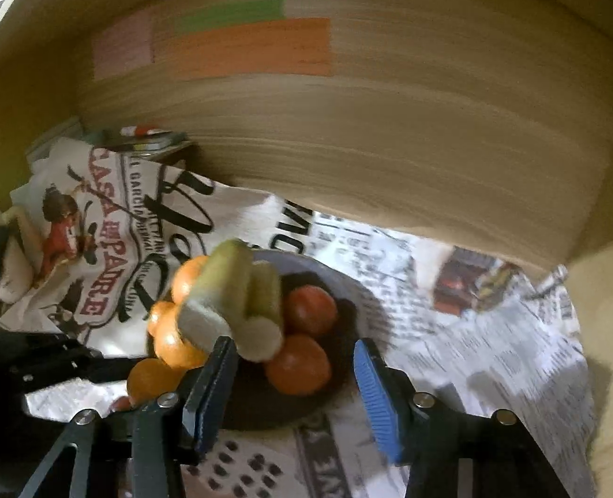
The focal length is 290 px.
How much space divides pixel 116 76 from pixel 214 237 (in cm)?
31.1

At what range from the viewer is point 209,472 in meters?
0.150

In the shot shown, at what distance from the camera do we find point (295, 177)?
1.110ft

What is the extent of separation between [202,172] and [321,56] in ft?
0.743

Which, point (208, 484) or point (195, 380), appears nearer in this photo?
point (195, 380)

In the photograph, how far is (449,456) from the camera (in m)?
0.048

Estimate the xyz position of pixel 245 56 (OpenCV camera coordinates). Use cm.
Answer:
(-6.4, -21.3, 26.2)

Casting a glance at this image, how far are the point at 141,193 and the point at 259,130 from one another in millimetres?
152

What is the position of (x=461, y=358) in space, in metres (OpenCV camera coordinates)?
(0.149, 0.101, 0.233)

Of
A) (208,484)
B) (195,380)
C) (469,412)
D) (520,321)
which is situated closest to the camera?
(195,380)

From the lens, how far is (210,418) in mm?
68

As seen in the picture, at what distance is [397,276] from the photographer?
0.323 m

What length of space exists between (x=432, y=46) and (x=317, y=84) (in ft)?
0.401

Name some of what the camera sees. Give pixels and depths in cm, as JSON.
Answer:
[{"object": "dark round plate", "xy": [349, 311], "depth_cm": 25.6}]

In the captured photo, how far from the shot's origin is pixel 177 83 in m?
0.303

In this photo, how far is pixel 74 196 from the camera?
296mm

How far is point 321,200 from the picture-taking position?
34.5cm
